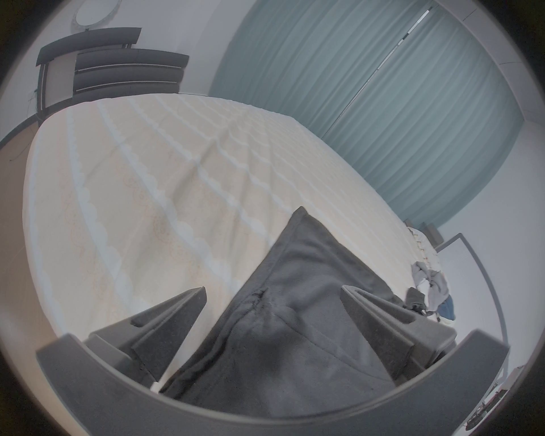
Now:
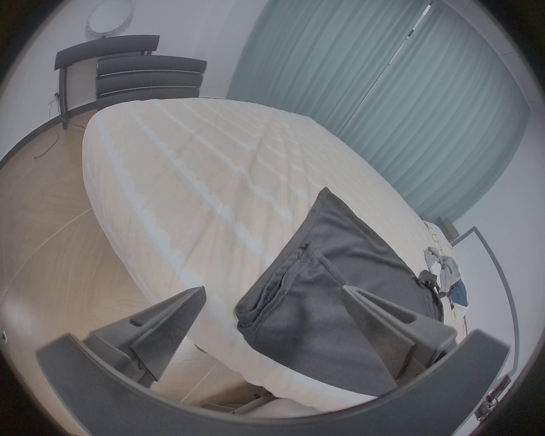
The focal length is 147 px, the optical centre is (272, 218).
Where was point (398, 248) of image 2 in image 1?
[385, 274]
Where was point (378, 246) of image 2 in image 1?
[363, 279]
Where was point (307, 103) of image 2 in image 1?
[291, 102]
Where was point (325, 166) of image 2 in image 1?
[301, 175]
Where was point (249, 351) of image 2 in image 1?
out of view
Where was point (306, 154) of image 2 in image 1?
[277, 160]
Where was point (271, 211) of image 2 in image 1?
[199, 263]
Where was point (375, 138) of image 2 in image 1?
[361, 140]
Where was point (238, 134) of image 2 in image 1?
[186, 138]
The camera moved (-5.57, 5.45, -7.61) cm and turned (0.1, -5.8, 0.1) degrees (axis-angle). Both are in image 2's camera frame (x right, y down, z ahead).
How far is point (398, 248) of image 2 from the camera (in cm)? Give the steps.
In image 1: (385, 274)
Lens distortion: too large to triangulate
Depth by eye: about 35.3 cm
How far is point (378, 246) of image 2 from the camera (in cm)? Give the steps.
In image 1: (363, 279)
Lens distortion: too large to triangulate
Depth by eye: about 28.6 cm
